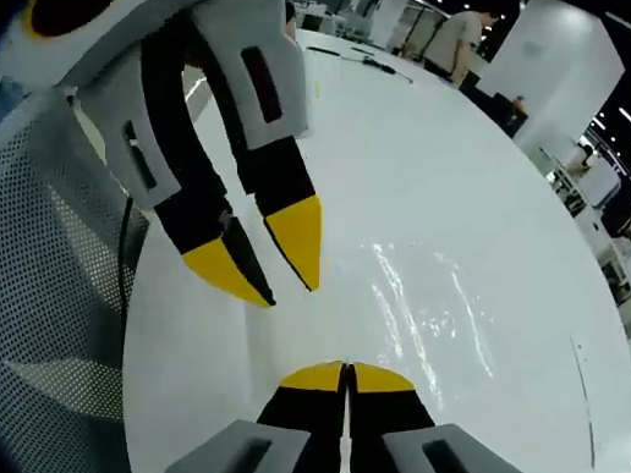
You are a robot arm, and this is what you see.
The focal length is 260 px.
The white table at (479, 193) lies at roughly 41 cm from the camera.
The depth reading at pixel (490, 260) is 30 cm.
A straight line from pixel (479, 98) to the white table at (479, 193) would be 218 cm long.
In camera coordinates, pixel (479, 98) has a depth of 178 cm.
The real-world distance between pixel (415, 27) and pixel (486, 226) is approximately 523 cm.
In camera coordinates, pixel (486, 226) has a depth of 34 cm.
